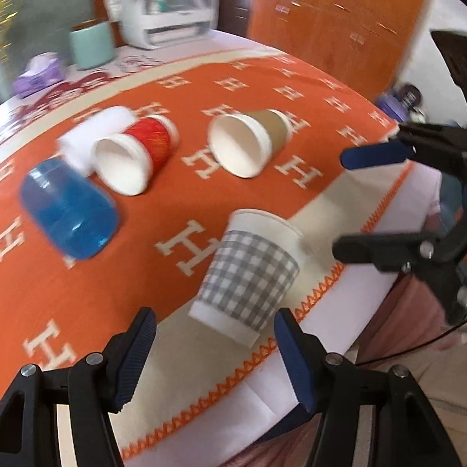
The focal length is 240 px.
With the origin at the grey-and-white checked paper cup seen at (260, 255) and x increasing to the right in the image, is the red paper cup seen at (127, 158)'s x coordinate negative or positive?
Negative.

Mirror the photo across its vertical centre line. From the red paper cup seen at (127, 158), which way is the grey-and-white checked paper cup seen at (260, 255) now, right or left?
Left.

